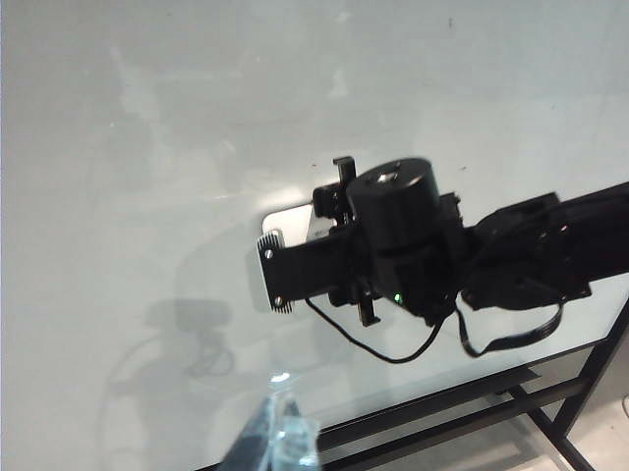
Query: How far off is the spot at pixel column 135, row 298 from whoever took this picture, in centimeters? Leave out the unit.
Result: 50.2
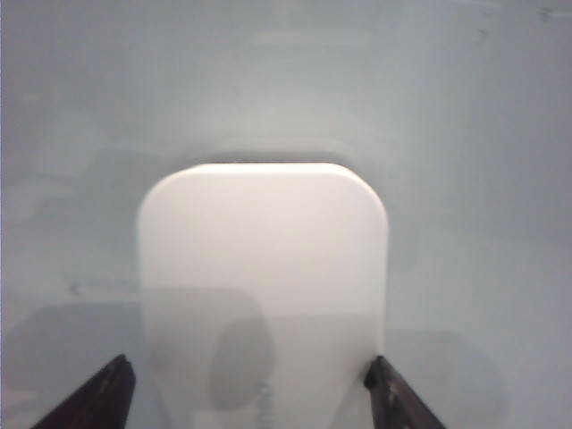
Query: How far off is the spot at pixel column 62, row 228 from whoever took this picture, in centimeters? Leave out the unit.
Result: 12.6
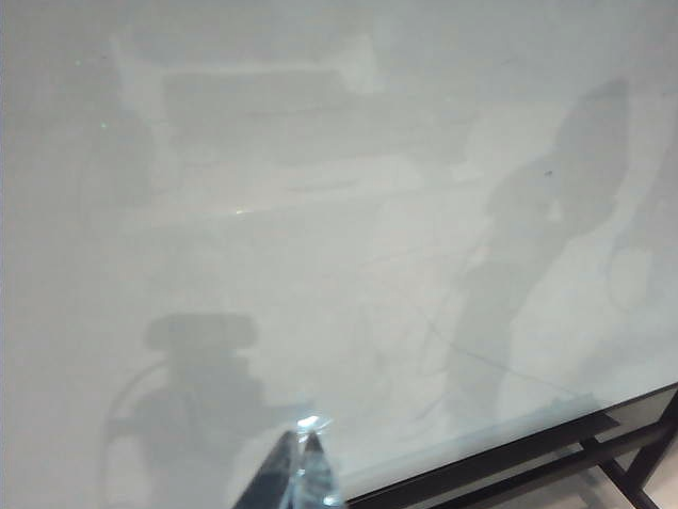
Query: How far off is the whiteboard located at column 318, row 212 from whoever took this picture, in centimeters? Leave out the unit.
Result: 40.8
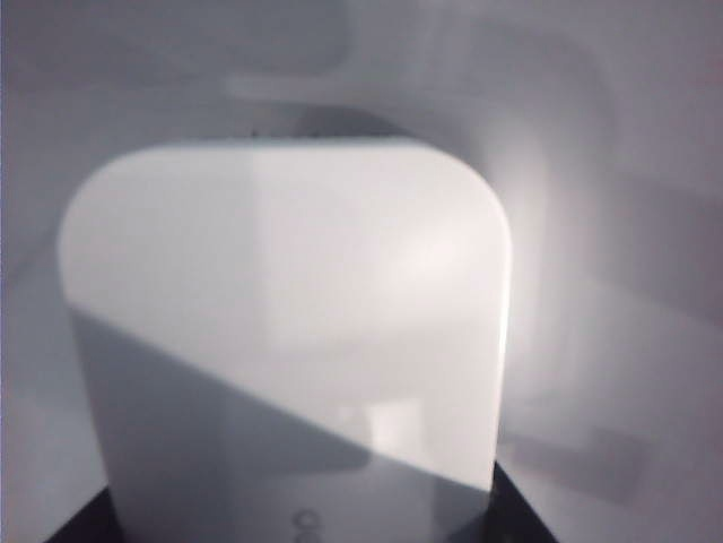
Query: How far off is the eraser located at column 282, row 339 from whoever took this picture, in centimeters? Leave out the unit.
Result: 8.1
